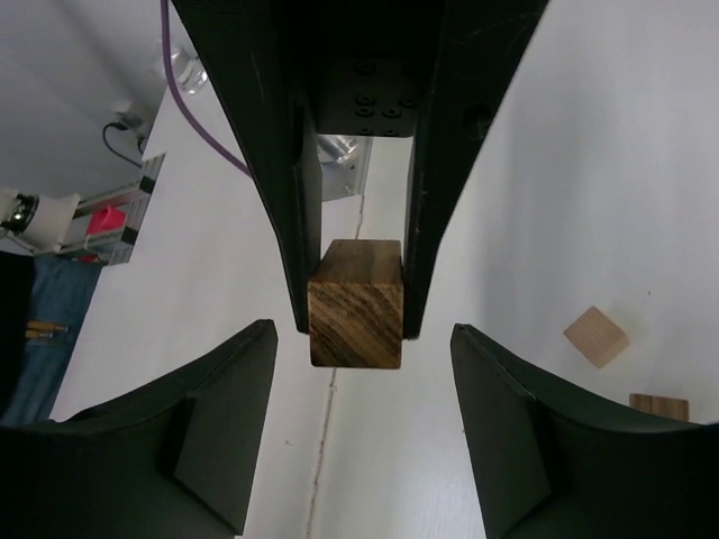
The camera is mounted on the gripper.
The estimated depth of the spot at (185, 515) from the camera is 8.1 centimetres.
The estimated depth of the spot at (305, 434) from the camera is 45.1 centimetres.
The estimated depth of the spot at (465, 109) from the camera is 11.0 centimetres.
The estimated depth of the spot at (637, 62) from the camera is 39.7 centimetres.
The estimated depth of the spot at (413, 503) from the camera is 37.1 centimetres.
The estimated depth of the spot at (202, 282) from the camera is 64.8 centimetres.
